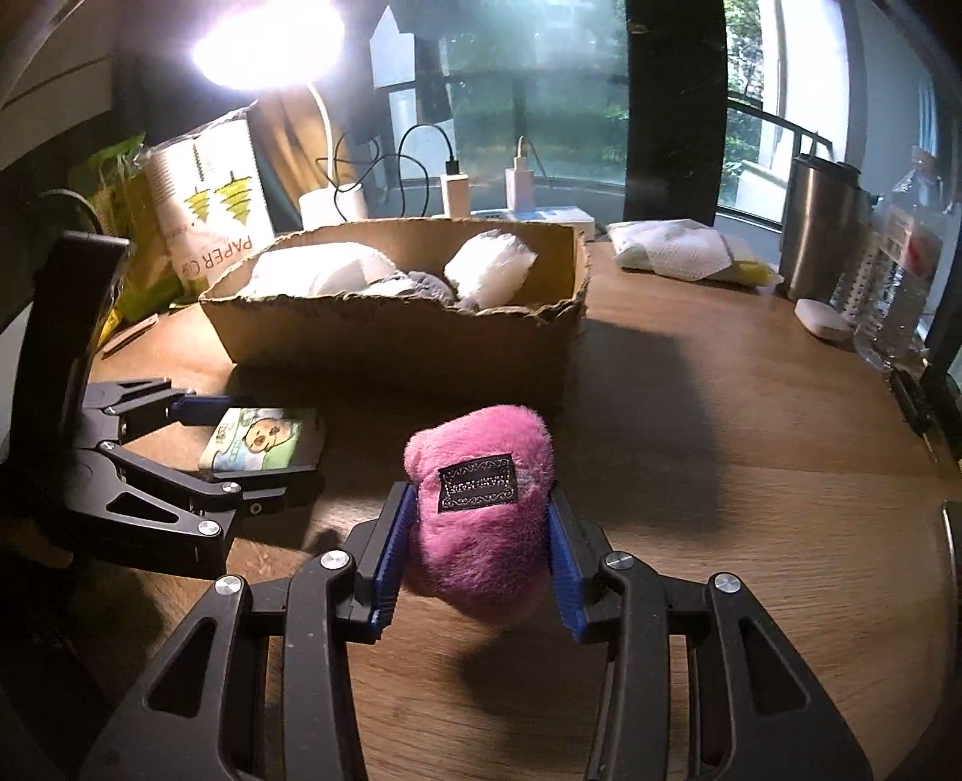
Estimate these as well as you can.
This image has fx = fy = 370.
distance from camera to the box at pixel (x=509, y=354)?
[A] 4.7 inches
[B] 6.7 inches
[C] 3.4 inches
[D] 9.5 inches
[B]
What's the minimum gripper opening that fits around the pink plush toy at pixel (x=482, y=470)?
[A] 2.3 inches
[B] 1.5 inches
[B]
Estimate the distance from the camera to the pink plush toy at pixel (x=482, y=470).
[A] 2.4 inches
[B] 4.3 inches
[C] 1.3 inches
[B]
